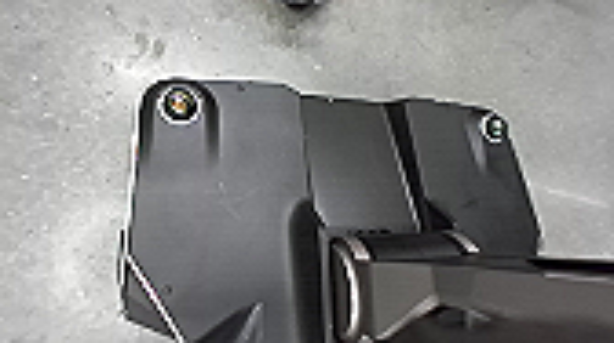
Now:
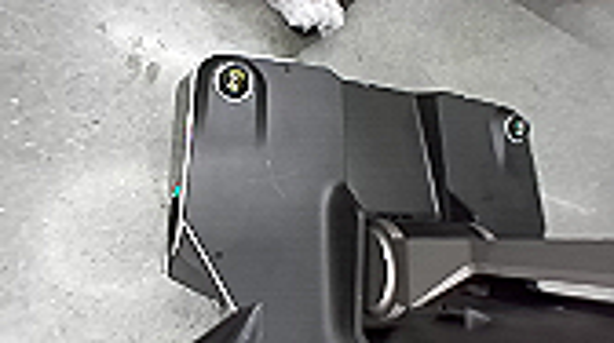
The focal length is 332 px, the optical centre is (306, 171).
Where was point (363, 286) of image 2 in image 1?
[332, 311]
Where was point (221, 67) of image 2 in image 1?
[165, 92]
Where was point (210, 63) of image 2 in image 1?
[155, 89]
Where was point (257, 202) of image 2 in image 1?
[210, 228]
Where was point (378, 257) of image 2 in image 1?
[342, 277]
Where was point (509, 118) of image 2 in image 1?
[486, 118]
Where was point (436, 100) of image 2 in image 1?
[404, 107]
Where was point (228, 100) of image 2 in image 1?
[175, 123]
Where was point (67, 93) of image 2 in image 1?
[31, 133]
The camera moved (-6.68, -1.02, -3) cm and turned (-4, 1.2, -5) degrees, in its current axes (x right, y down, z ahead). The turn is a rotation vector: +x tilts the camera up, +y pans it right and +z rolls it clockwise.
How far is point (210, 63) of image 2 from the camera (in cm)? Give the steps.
Same point in image 1: (155, 89)
Lens distortion: small
Corrected for the turn = (155, 89) rotated by (4, -1.2, 5) degrees = (152, 49)
Shift in x = 152 − 210 = -58 px
Pixels from centre = 152 − 306 = -154 px
Depth = (focal length × move right − pixels from centre × move ahead) / shift = (332 × (-6.68) − (-154) × (-3)) / (-58) = (-2217.76 − 462) / (-58) = -2679.76 / (-58) = 46.2 cm
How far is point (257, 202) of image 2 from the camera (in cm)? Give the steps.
Same point in image 1: (210, 228)
Lens distortion: small
Corrected for the turn = (210, 228) rotated by (4, -1.2, 5) degrees = (200, 196)
Shift in x = 200 − 257 = -57 px
Pixels from centre = 200 − 306 = -106 px
Depth = (focal length × move right − pixels from centre × move ahead) / shift = (332 × (-6.68) − (-106) × (-3)) / (-57) = (-2217.76 − 318) / (-57) = -2535.76 / (-57) = 44.5 cm
